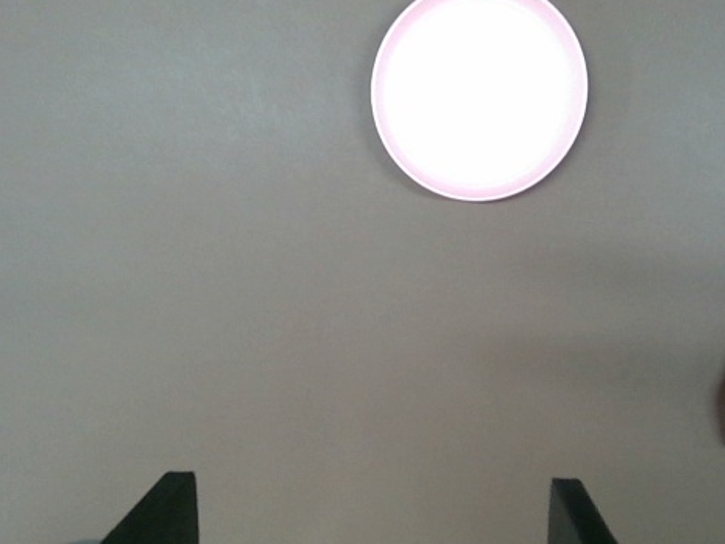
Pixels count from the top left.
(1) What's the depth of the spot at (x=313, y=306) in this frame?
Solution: The camera is 630 mm from the spot at (x=313, y=306).
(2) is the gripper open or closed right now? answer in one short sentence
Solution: the gripper is open.
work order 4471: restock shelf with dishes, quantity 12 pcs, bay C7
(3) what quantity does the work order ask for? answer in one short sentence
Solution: the work order asks for 12 pcs.
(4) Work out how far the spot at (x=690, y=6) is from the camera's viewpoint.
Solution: Looks like 533 mm.
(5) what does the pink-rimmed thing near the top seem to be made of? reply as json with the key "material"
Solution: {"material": "plastic"}
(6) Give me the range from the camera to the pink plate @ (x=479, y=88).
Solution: Around 565 mm.
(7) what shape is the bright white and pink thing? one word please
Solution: round
